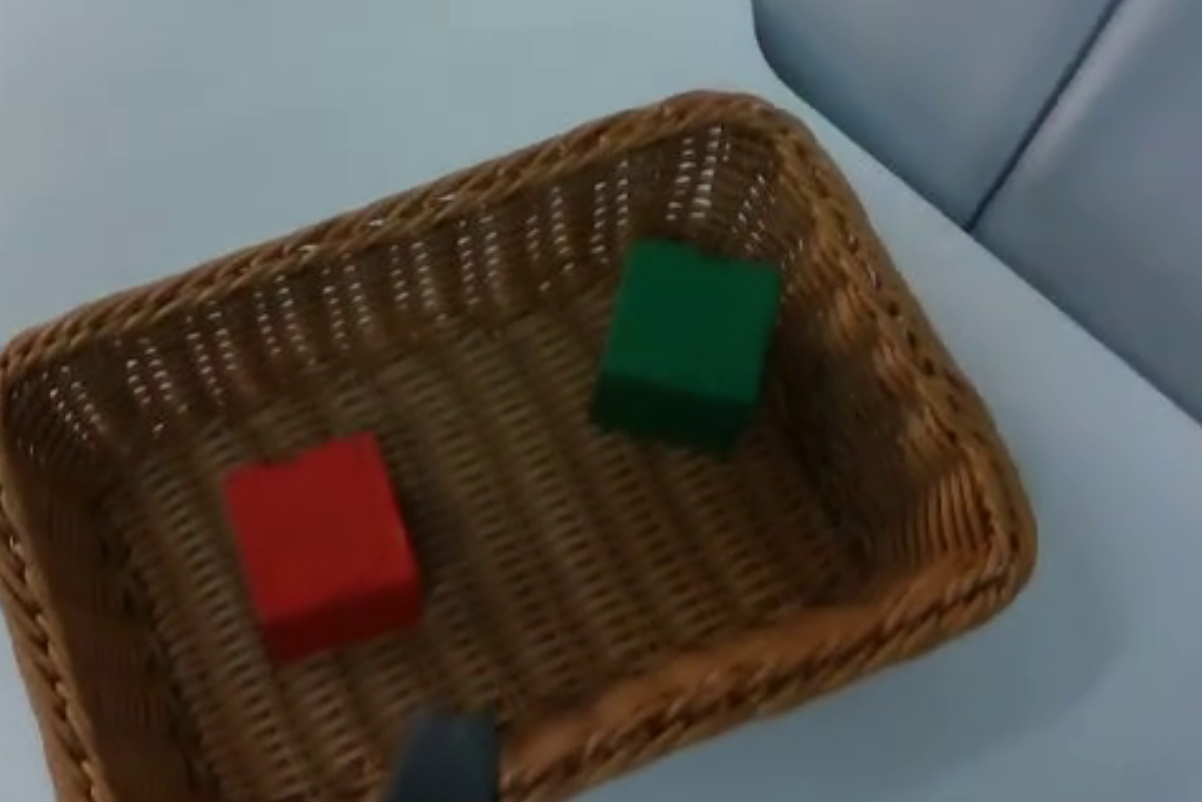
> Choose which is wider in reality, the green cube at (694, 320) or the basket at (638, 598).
basket
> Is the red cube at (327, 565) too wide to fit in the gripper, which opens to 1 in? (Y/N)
Y.
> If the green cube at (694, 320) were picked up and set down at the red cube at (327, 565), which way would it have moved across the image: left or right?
left
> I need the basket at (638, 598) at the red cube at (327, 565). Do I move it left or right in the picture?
left
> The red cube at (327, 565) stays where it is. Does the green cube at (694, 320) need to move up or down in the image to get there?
down
